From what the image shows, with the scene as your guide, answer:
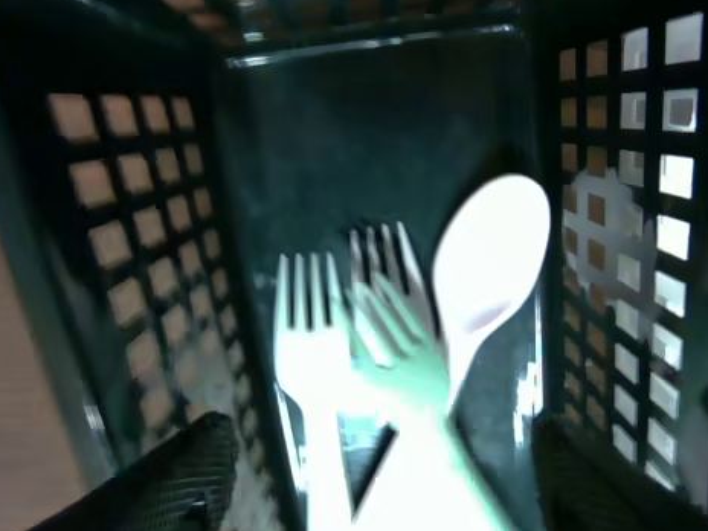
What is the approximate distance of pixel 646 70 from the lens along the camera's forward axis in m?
0.099

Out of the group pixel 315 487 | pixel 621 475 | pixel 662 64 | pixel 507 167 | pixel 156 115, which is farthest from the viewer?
pixel 315 487

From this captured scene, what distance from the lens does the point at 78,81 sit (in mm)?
94

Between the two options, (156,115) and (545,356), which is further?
(545,356)

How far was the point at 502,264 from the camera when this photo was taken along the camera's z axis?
0.160 metres

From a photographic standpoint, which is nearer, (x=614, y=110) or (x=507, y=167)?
(x=614, y=110)

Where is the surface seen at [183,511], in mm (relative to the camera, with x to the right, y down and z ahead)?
(-27, 39, 79)

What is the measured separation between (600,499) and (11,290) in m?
0.194

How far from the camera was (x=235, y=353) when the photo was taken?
15.5 cm

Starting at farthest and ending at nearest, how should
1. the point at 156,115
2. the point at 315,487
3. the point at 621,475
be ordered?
the point at 315,487
the point at 156,115
the point at 621,475

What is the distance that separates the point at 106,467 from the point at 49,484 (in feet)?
0.464

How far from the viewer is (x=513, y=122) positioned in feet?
0.498

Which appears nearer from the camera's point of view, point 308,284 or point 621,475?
point 621,475

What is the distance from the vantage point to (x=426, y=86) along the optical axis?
0.150 m

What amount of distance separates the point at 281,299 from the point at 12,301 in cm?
9.8

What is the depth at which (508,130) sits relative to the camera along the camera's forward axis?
0.153 meters

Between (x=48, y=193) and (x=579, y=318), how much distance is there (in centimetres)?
13.8

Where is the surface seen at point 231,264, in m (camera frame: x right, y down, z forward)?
(-0.038, 0.000, 0.159)

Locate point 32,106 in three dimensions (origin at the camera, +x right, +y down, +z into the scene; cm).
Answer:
(-5.3, -2.6, 8.4)

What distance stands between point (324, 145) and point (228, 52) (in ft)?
0.127

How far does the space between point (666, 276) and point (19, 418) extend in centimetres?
22.6

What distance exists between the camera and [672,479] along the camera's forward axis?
111 mm

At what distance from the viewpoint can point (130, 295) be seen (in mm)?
107
